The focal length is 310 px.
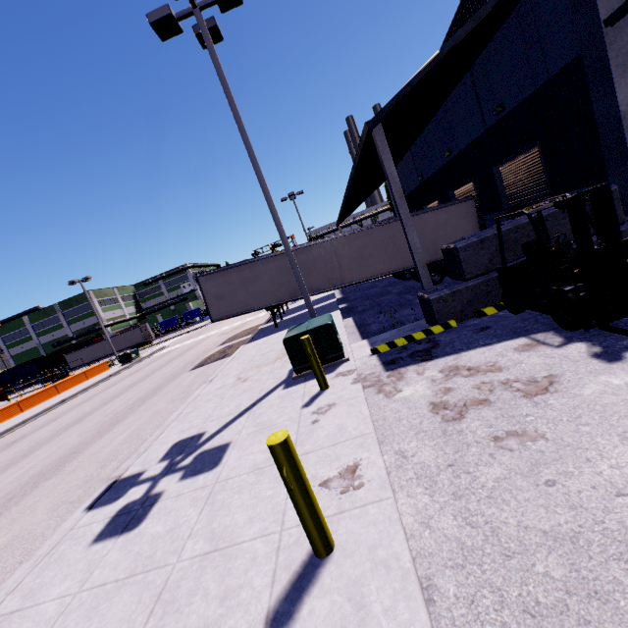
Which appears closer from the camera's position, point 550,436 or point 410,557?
point 410,557

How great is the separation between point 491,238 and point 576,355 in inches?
154

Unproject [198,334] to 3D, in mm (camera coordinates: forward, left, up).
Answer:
(38500, 14137, -2466)

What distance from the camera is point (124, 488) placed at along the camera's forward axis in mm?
5629

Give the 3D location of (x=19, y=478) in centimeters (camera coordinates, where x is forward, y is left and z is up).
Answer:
(936, 879, -490)

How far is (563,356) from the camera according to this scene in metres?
4.78

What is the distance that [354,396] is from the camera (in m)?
5.74

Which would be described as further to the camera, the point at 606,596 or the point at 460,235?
the point at 460,235

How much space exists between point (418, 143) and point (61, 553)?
24129 mm

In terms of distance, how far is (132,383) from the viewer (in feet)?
63.6

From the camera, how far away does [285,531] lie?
3.31 metres

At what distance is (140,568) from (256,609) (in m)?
1.81

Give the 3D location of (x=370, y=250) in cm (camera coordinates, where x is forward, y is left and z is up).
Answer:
(1677, -301, 338)

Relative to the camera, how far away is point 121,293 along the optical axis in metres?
78.6

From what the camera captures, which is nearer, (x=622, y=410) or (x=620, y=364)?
(x=622, y=410)

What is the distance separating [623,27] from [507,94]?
4.16 metres

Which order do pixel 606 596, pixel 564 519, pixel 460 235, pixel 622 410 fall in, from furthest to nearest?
pixel 460 235 → pixel 622 410 → pixel 564 519 → pixel 606 596

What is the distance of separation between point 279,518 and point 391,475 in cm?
137

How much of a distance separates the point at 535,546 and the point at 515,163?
1452 centimetres

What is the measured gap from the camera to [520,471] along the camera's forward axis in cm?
313

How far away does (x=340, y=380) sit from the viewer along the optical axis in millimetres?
6746

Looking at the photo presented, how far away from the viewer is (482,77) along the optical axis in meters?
12.5

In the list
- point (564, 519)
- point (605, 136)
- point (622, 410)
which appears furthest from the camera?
point (605, 136)
